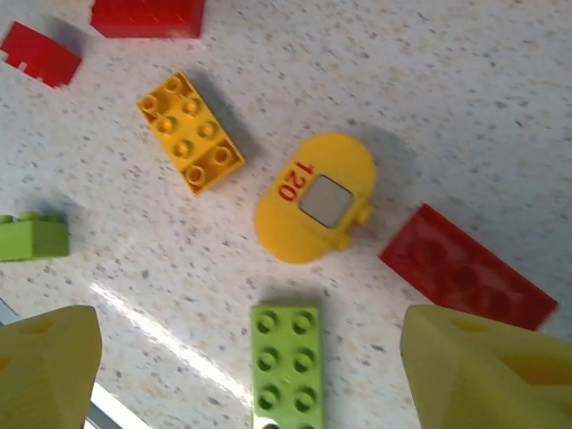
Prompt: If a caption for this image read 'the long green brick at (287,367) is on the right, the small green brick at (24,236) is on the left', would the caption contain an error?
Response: no

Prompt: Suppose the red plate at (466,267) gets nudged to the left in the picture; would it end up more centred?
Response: yes

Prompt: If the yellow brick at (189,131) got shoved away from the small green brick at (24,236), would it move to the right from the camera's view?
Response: yes

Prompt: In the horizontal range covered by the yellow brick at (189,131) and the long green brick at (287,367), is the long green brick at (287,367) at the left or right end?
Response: right

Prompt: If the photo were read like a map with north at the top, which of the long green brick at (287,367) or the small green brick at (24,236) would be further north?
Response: the small green brick

